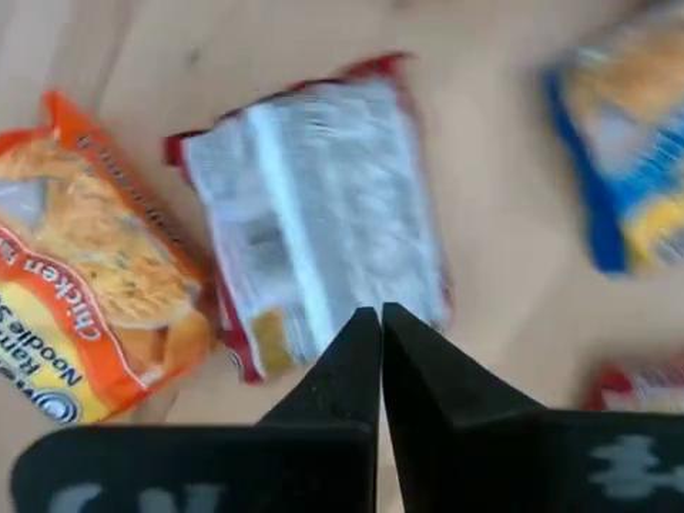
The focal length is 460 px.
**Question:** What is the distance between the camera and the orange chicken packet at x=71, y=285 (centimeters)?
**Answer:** 20.0 centimeters.

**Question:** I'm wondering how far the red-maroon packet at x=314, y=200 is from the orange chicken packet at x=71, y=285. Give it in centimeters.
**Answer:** 11.6 centimeters.

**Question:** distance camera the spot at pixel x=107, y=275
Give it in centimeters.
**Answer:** 20.1 centimeters.

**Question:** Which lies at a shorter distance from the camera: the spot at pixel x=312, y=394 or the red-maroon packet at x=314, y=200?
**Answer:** The spot at pixel x=312, y=394.

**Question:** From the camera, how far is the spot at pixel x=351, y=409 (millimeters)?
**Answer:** 60 millimeters.

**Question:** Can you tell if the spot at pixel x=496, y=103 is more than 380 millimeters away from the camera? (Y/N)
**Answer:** N.

